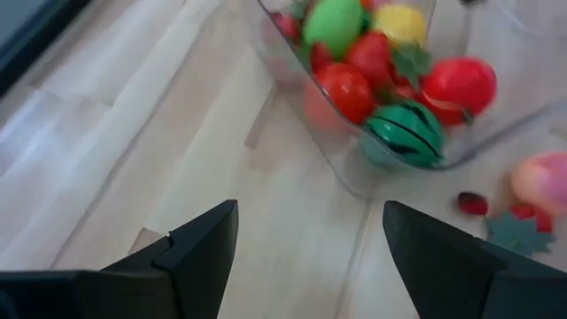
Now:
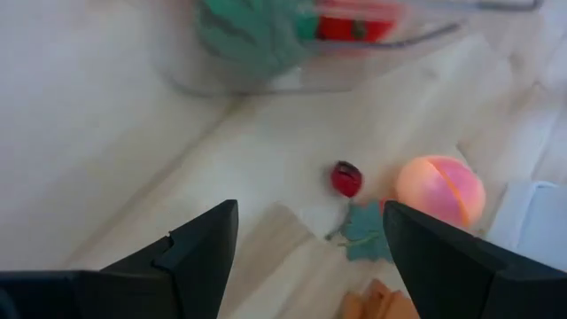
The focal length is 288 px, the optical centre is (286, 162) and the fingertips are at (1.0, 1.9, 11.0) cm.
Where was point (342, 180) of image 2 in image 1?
[469, 206]
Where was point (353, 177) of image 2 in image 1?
[478, 201]
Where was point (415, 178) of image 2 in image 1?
[529, 182]
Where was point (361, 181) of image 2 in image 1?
[486, 201]
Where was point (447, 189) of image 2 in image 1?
[558, 179]
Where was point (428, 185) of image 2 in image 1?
[543, 184]
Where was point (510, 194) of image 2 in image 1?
out of view
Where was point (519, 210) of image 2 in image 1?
out of view
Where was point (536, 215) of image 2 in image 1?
out of view
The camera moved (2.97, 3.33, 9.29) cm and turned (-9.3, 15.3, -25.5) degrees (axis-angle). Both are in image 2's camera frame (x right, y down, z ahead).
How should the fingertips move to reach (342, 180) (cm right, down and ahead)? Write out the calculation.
Match in image 1: (469, 206)
Lens distortion: small, but the point shifts too little to triangulate reliably
Estimated depth: about 18.4 cm
Right of the camera = (x - centre x) * depth / focal length = (342 - 286) * 18.4 / 288 = 3.6 cm
Down from the camera = (y - centre y) * depth / focal length = (180 - 162) * 18.4 / 288 = 1.1 cm
From the fingertips = (right, down, depth) - fingertips = (3.6, 1.1, 18.4) - (1.0, 1.9, 11.0) = (2.6, -0.8, 7.4) cm
Between the fingers? no
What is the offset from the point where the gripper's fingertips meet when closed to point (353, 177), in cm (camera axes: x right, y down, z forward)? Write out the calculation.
Match in image 1: (478, 201)
Lens distortion: small
With the camera's turn undone = (478, 201) rotated by (9.3, -15.3, 25.5) degrees = (361, 206)
Shift in y = 206 - 177 = 29 px
Pixels from centre = 206 - 162 = 44 px
Depth = (focal length * move down - pixels from centre * move ahead) / shift = (288 * 3.33 - 44 * 9.29) / 29 = (959.04 - 408.76) / 29 = 550.28 / 29 = 19.0 cm
Right of the camera = (x - centre x) * depth / focal length = (353 - 286) * 19.0 / 288 = 4.4 cm
Down from the camera = (y - centre y) * depth / focal length = (177 - 162) * 19.0 / 288 = 1.0 cm
From the fingertips = (right, down, depth) - fingertips = (4.4, 1.0, 19.0) - (1.0, 1.9, 11.0) = (3.4, -0.9, 8.0) cm
Between the fingers? no
